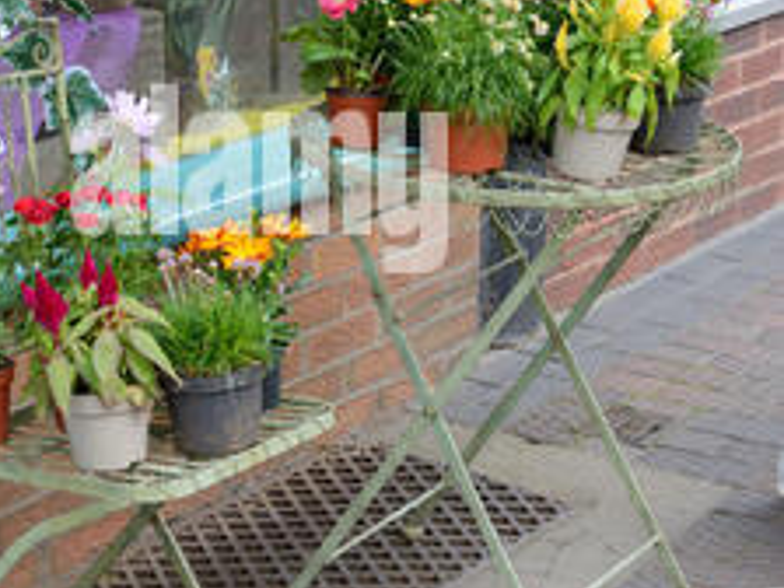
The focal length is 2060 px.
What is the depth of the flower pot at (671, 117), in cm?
379.0
